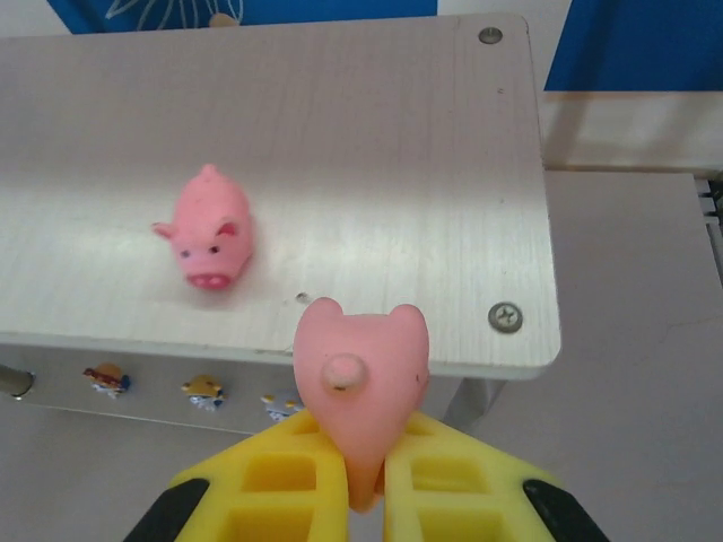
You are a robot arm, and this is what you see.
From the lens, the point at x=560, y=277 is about 21 inches away.
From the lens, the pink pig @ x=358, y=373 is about 3 inches away.
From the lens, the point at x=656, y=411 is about 18 inches away.
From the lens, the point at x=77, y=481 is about 19 inches away.
